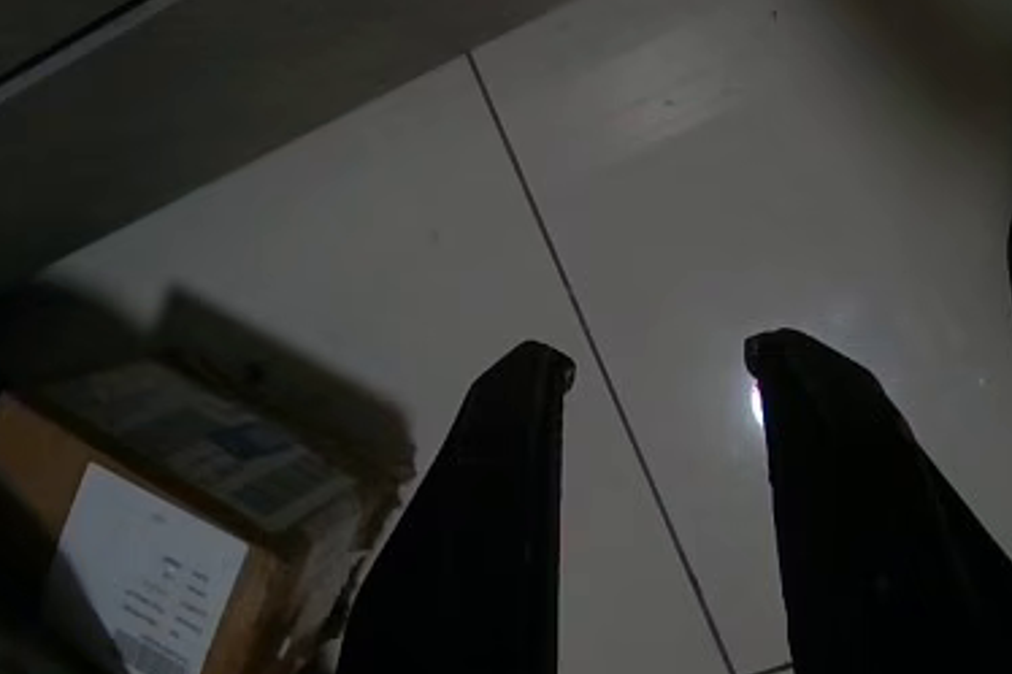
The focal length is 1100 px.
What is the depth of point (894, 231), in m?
0.649
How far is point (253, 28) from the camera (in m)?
0.427
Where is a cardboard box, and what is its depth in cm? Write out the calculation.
Pixel: (188, 537)
Opposite edges: (86, 655), (227, 393)
Apparent size = sqrt((227 - 86)^2 + (655 - 393)^2) = 298 px
True size ≈ 16.9 cm
Distance = focal length * true size / apparent size = 1100 * 16.9 / 298 = 62.4 cm
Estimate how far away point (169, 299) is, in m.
0.784
